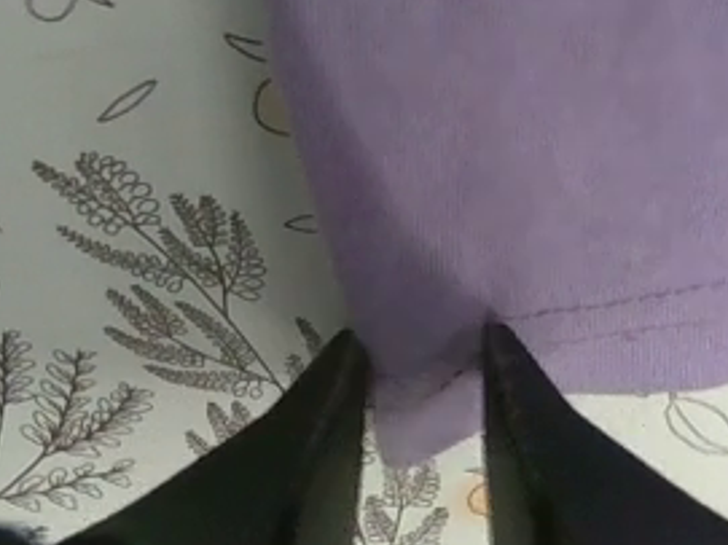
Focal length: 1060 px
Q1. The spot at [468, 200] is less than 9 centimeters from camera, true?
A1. no

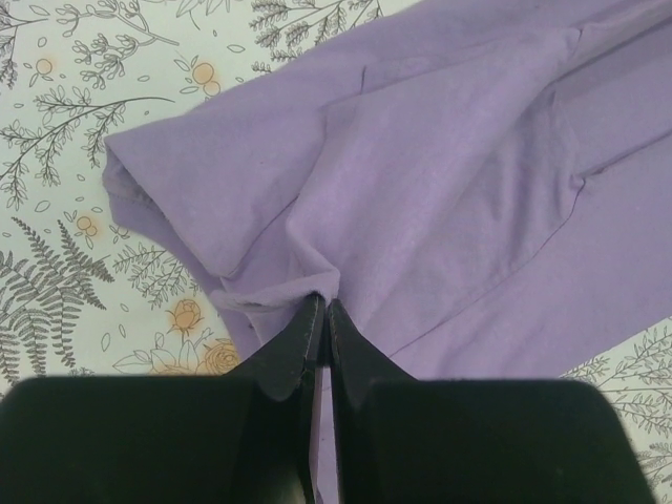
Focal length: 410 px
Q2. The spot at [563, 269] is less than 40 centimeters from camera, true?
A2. yes

